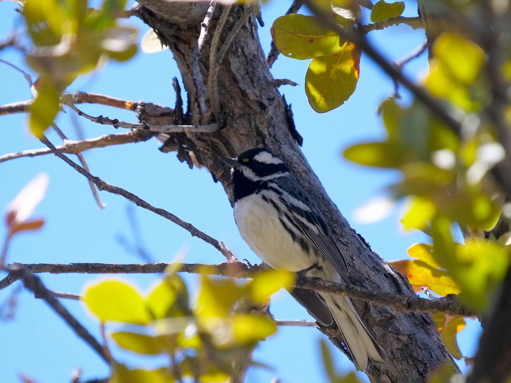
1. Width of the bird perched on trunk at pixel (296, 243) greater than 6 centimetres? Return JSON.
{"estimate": false}
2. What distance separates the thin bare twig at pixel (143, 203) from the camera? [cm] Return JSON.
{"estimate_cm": 34.2}
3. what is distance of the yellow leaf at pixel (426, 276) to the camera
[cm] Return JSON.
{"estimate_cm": 32.2}
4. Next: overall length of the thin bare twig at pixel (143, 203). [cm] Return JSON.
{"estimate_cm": 9.6}
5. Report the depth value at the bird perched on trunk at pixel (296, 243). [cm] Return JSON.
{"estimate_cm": 42.2}
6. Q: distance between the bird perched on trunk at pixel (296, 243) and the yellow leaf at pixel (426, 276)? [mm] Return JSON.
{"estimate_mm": 110}
